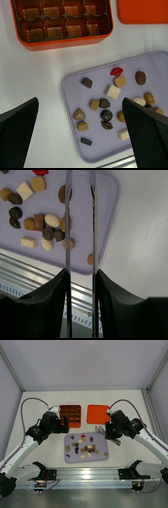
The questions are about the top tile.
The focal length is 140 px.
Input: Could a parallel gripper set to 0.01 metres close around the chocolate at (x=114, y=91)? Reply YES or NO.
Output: NO
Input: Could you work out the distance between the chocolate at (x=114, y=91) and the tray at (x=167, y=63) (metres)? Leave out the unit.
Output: 0.178
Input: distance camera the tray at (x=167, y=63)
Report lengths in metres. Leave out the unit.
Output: 0.371
